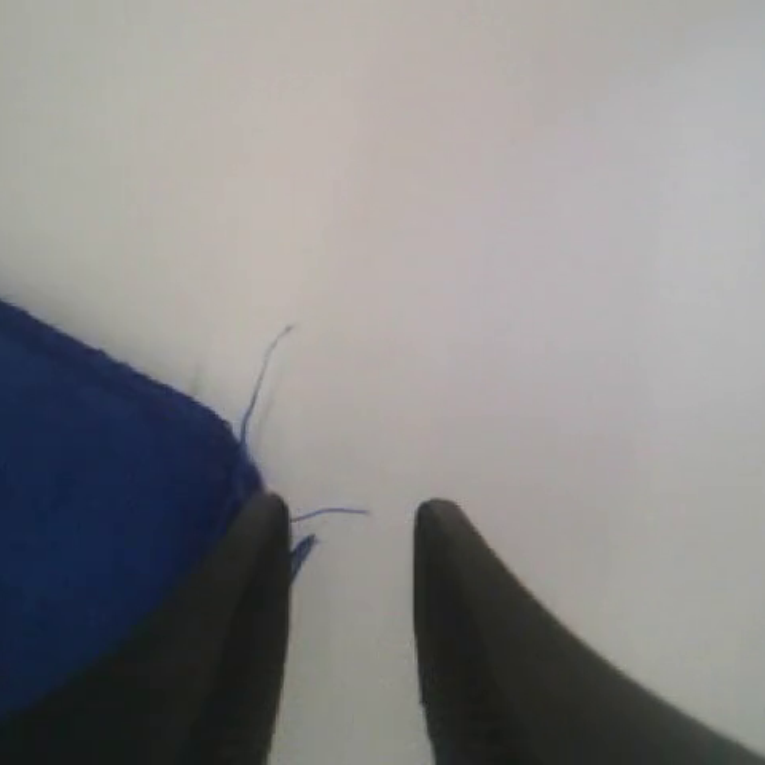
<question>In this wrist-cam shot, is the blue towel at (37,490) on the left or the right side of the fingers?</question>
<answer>Left</answer>
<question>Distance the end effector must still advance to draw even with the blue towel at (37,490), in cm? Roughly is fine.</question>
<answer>About 2 cm</answer>
